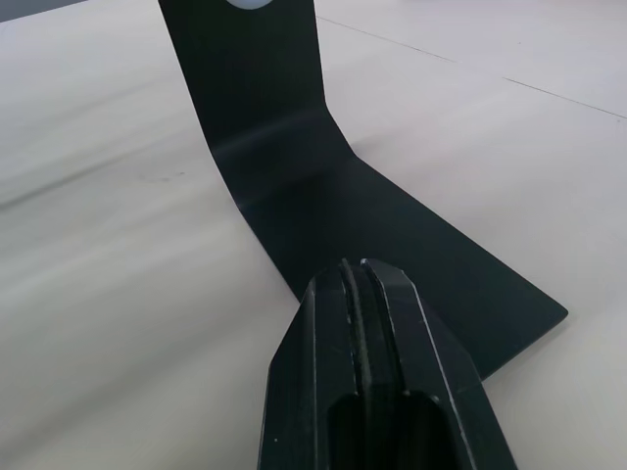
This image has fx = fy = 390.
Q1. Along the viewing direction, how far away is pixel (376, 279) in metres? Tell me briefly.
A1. 0.076 metres, roughly.

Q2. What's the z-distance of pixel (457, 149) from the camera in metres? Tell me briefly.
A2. 0.158 metres or so.

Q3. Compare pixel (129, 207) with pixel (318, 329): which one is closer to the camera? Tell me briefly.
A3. Pixel (318, 329) is closer to the camera.

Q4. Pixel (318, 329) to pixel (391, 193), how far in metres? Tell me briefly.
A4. I'd say 0.082 metres.

